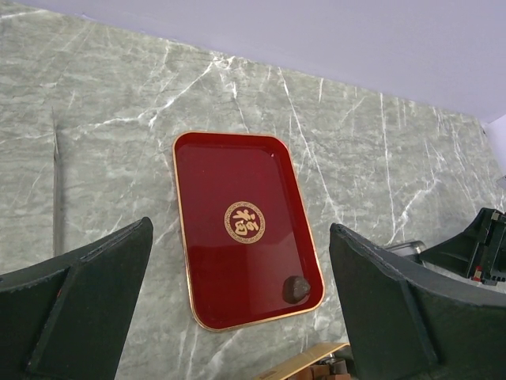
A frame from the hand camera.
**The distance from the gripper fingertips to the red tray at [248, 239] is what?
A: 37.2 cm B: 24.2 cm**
B

